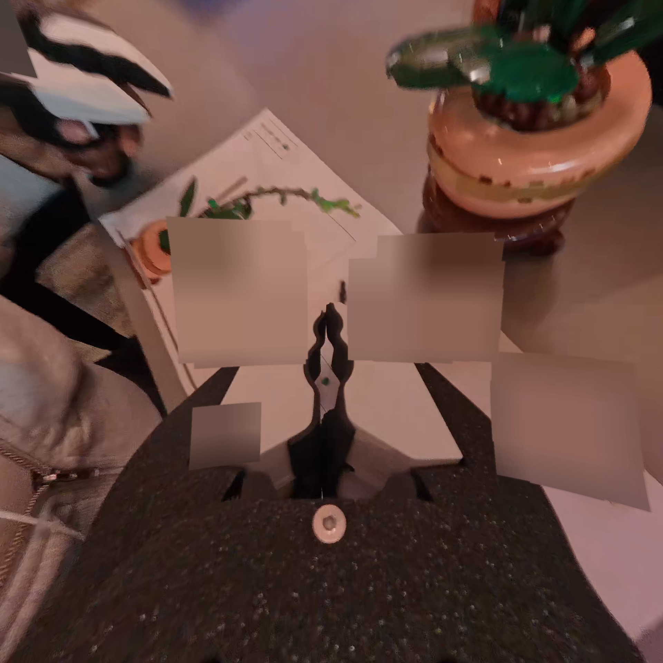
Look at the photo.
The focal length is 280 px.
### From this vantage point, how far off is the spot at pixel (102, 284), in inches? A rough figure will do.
48in from the camera.

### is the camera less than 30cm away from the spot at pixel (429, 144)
yes

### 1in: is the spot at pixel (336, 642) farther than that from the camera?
yes

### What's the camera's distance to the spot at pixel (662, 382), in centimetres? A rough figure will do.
13cm from the camera.

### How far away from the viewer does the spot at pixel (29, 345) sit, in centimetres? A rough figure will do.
The spot at pixel (29, 345) sits about 19cm away.

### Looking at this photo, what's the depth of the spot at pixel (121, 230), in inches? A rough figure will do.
I'd estimate 10in.

